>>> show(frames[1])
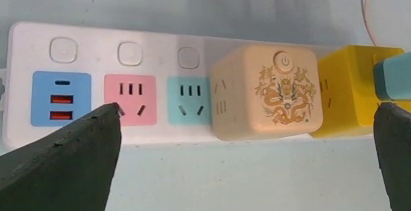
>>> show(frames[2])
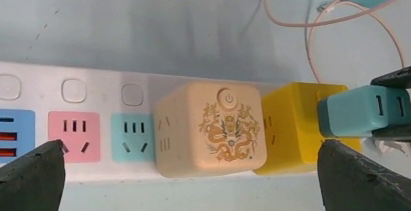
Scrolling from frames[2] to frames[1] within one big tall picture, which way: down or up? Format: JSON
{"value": "down"}
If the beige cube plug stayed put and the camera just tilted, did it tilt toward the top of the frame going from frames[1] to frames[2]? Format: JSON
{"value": "yes"}
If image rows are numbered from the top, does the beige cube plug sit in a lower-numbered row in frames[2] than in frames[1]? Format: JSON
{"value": "no"}
